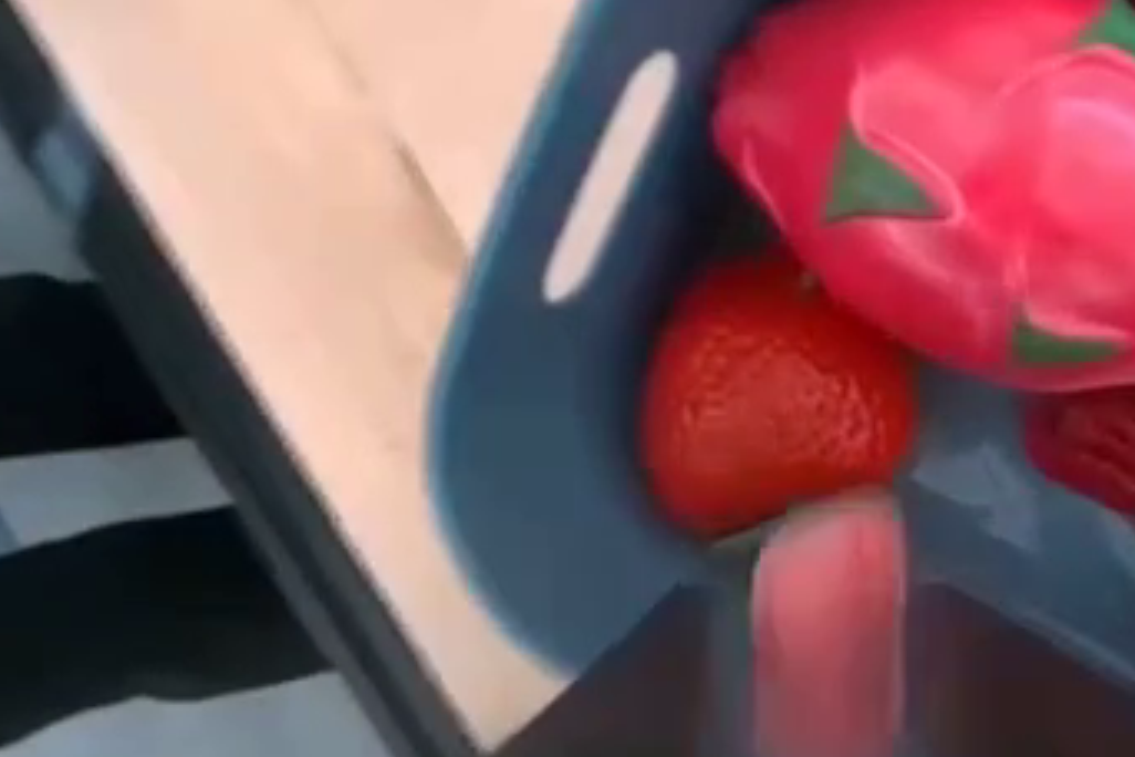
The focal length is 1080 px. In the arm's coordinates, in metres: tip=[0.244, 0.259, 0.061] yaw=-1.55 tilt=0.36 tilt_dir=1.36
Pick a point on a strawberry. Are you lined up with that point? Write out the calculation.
Strawberry: at (774, 396)
Spot straight below the gripper: (835, 606)
Gap right in the picture ≈ -0.017 m
Gap up in the picture ≈ 0.014 m
Picture right, in the arm's axes = (cos(yaw), sin(yaw)) = (cos(-1.55), sin(-1.55)) = (0.021, -1.000)
Picture up, in the arm's axes = (-sin(yaw), cos(yaw)) = (1.000, 0.021)
Move = gap right × picture right + gap up × picture up = -0.017 × (0.021, -1.000) + 0.014 × (1.000, 0.021) = (0.014, 0.017) m
New position = tip + move = (0.244, 0.259) + (0.014, 0.017) = (0.258, 0.276) m
Distance to move = √(0.014² + 0.017²) = 0.022 m
Lined up (within 0.02 m)? 0.022 ≥ 0.02, so no
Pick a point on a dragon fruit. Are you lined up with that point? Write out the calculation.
Dragon fruit: at (1017, 161)
Spot straight below the gripper: (835, 606)
Gap right in the picture ≈ 0.013 m
Gap up in the picture ≈ 0.045 m
Picture right, in the arm's axes = (cos(yaw), sin(yaw)) = (cos(-1.55), sin(-1.55)) = (0.021, -1.000)
Picture up, in the arm's axes = (-sin(yaw), cos(yaw)) = (1.000, 0.021)
Move = gap right × picture right + gap up × picture up = 0.013 × (0.021, -1.000) + 0.045 × (1.000, 0.021) = (0.045, -0.012) m
New position = tip + move = (0.244, 0.259) + (0.045, -0.012) = (0.289, 0.247) m
Distance to move = √(0.045² + (-0.012)²) = 0.047 m
Lined up (within 0.02 m)? 0.047 ≥ 0.02, so no
